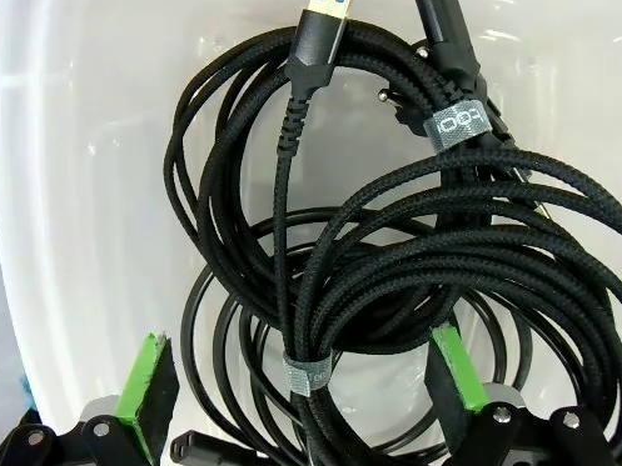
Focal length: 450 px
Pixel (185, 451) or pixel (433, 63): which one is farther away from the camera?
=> pixel (185, 451)
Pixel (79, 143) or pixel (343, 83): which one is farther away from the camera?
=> pixel (343, 83)
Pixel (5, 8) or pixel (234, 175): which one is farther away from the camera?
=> pixel (234, 175)
